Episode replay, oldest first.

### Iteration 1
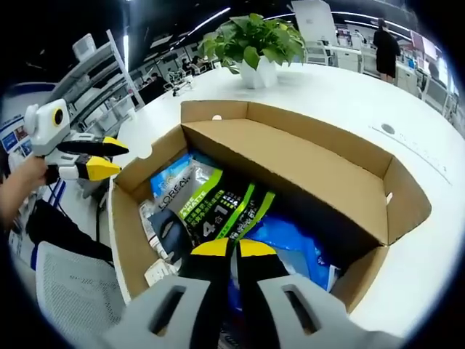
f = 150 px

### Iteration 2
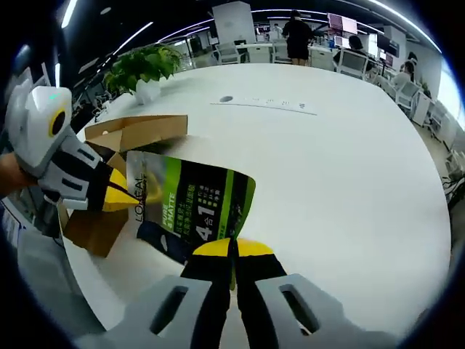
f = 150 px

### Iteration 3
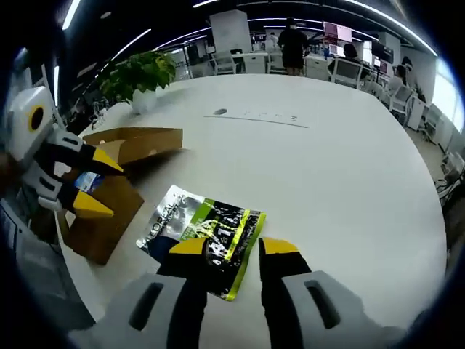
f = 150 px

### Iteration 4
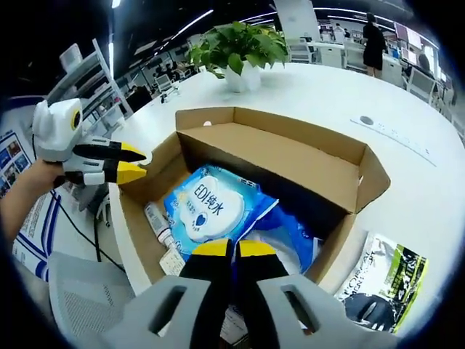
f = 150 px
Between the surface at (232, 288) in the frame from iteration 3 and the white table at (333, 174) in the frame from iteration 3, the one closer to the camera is the surface at (232, 288) in the frame from iteration 3.
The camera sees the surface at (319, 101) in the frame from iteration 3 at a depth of 42.7cm.
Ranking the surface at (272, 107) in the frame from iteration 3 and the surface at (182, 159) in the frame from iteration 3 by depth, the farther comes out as the surface at (272, 107) in the frame from iteration 3.
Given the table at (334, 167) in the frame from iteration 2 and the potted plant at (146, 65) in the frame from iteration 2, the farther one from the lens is the potted plant.
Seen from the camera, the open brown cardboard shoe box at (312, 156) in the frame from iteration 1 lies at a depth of 16.4cm.
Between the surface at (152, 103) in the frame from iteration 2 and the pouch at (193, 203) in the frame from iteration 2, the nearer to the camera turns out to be the pouch at (193, 203) in the frame from iteration 2.
